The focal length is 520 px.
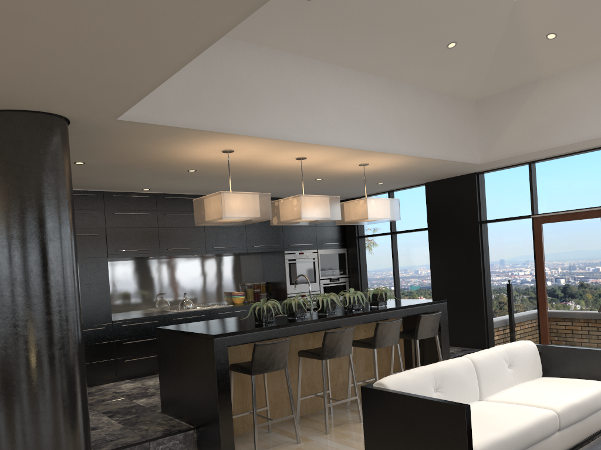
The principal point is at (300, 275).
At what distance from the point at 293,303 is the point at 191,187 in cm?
285

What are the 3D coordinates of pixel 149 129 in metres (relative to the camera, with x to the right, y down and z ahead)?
(-1.19, -1.15, 4.10)

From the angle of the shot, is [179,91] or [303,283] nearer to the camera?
[179,91]

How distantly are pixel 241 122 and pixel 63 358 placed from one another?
2.37 metres

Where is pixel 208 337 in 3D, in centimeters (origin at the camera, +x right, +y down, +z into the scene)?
(-76, 52, 427)

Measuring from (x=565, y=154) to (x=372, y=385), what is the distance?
180 inches

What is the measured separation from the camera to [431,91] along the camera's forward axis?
608 centimetres

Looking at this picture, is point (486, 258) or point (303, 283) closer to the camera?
point (486, 258)

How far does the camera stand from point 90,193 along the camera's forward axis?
21.8ft

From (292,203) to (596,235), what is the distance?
3680 mm

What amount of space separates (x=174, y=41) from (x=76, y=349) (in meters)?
2.20

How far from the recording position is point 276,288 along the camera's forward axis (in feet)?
28.8

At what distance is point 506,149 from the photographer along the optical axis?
6369 mm

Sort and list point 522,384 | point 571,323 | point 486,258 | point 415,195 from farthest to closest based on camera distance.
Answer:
1. point 415,195
2. point 486,258
3. point 571,323
4. point 522,384

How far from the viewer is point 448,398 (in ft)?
12.1

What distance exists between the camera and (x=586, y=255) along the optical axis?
6216 millimetres

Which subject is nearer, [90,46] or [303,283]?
[90,46]

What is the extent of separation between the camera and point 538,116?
19.8 feet

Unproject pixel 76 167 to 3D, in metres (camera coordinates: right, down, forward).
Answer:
(-2.29, -1.09, 5.29)

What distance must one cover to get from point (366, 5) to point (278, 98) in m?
1.07

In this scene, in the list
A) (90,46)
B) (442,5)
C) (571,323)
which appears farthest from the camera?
(571,323)

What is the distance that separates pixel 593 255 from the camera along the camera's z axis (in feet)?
20.2

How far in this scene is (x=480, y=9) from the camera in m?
4.85
